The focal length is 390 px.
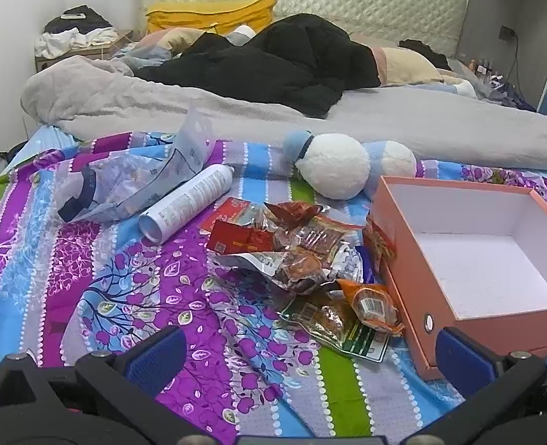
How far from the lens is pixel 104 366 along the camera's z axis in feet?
0.283

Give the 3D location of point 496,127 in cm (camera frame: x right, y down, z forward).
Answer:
(67.2, -29.9, 101.7)

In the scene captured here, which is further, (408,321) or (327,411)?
(408,321)

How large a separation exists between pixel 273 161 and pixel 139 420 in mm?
743

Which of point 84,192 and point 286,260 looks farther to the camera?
point 84,192

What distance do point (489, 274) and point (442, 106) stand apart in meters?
0.663

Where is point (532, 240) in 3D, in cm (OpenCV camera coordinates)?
(50.6, 3.1, 64.0)

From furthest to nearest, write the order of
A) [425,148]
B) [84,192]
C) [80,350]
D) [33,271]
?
[425,148] → [84,192] → [33,271] → [80,350]

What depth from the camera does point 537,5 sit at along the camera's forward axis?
165.4 cm

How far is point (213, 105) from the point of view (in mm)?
889

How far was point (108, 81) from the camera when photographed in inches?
36.19

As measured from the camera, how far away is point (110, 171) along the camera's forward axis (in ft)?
2.237

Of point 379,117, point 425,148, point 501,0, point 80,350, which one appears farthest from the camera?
point 501,0

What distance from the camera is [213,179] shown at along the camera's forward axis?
0.702m

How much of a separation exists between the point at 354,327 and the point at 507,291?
1.004 ft

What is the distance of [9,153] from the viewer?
53.11 inches

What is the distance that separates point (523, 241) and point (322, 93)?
2.084 feet

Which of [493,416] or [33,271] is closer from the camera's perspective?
[493,416]

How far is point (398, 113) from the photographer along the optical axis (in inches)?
39.86

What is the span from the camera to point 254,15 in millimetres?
1717

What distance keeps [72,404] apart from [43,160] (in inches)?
32.07

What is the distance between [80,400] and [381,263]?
539 mm

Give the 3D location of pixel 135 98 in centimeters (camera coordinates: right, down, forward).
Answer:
(-34.5, -30.6, 88.6)
